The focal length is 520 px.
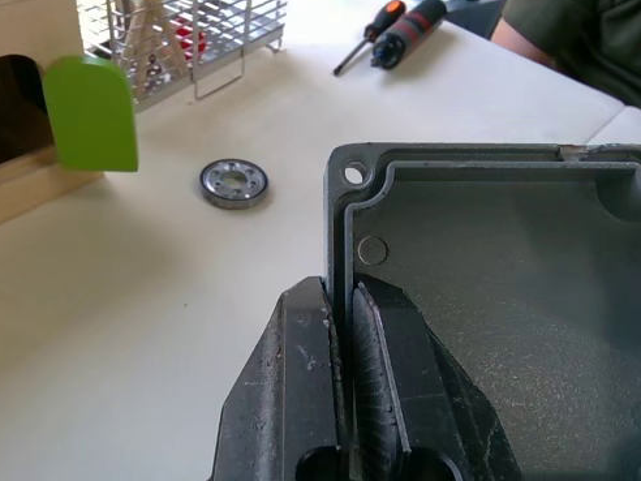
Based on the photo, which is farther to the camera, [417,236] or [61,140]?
[61,140]

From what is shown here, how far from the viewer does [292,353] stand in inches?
2.75

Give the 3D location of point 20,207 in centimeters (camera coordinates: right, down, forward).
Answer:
(-19.2, -2.1, 31.5)

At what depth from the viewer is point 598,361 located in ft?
0.37

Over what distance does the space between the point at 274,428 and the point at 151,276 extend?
0.26m

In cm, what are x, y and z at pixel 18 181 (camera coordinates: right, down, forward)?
(-18.8, -3.7, 30.6)

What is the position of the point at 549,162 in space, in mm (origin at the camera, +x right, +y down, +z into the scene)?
(43, -15, 98)

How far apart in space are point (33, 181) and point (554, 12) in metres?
0.69

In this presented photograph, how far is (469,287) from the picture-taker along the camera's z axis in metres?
0.11

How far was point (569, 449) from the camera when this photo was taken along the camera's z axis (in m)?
0.11

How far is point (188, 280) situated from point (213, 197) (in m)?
0.07

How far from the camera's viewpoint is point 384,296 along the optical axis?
0.278ft

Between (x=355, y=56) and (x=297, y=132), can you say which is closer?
(x=297, y=132)

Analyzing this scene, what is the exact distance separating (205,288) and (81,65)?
144mm

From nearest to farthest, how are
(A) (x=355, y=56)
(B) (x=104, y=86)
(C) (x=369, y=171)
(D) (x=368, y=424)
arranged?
(D) (x=368, y=424)
(C) (x=369, y=171)
(B) (x=104, y=86)
(A) (x=355, y=56)

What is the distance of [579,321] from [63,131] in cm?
29.3

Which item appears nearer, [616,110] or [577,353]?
[577,353]

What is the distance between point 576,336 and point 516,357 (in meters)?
0.01

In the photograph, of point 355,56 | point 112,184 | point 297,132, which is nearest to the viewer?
point 112,184

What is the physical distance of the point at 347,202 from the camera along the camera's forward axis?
9.5 centimetres

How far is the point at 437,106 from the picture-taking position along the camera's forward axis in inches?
19.59

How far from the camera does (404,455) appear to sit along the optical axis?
5.9 centimetres

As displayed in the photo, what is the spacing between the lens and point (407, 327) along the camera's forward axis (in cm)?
7.5
